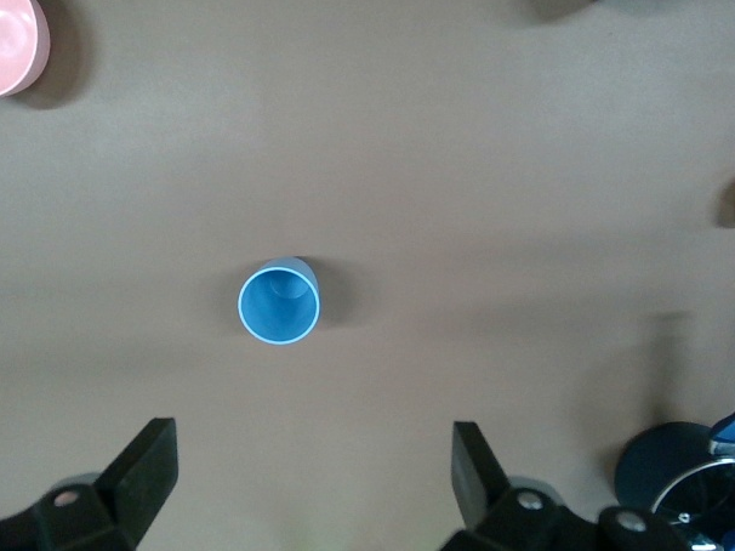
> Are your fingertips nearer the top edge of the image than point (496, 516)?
yes
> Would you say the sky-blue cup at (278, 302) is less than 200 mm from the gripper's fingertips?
no
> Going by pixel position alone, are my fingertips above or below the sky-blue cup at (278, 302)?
below
